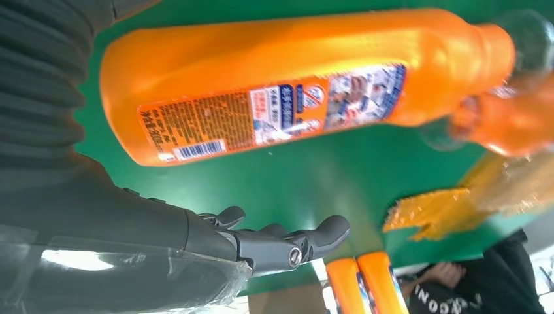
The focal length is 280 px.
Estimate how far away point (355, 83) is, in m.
0.174
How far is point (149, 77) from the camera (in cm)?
15.1
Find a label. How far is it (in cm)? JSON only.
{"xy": [196, 127], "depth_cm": 17.0}
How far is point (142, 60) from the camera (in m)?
0.153
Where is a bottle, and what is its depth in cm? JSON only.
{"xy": [216, 89], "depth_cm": 15.8}
